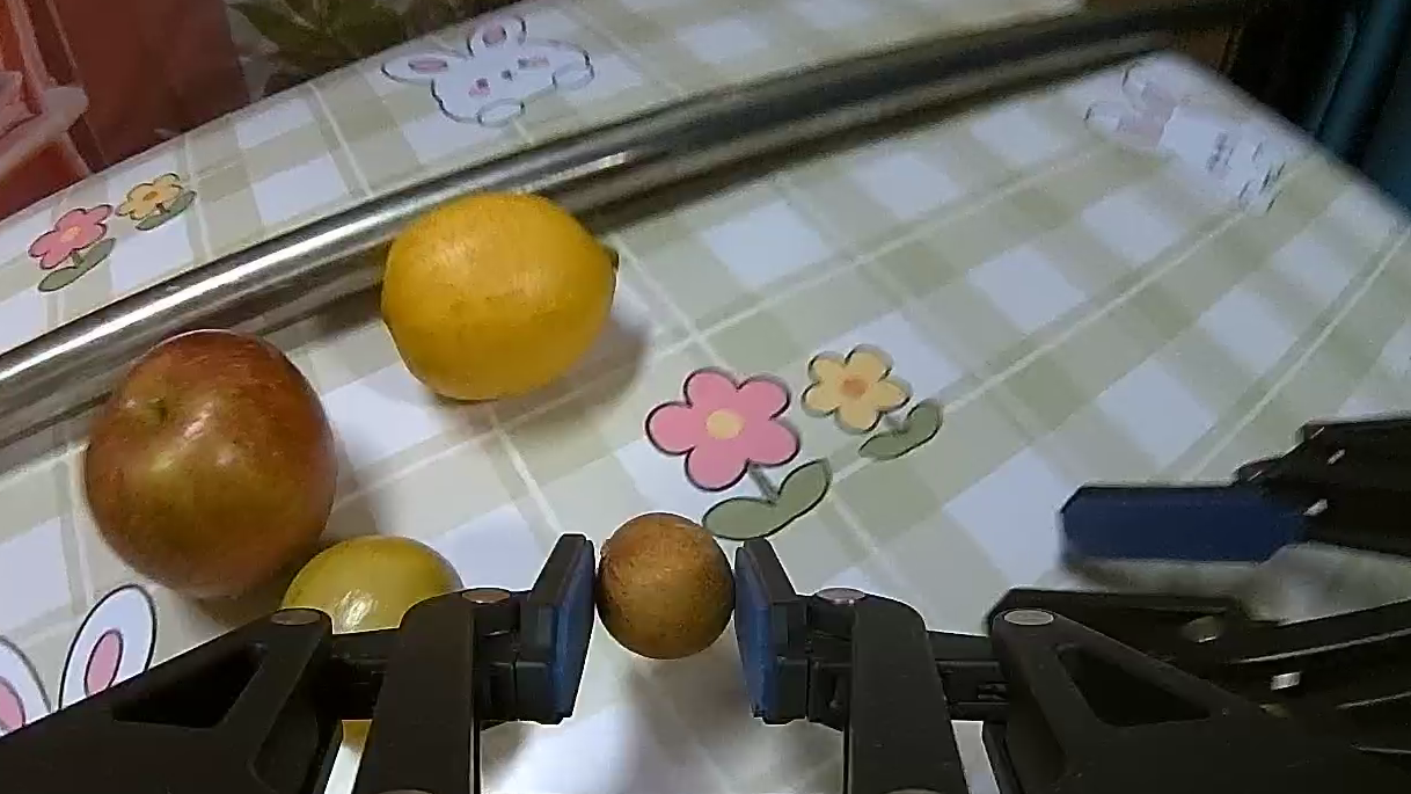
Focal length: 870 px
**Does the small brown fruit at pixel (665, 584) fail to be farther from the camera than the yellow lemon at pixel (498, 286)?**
Yes.

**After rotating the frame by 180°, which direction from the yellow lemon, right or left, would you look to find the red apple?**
Right.

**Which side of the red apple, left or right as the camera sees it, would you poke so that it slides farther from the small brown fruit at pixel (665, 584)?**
Right.

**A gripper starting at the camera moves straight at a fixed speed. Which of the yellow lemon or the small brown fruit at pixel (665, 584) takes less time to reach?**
The small brown fruit.

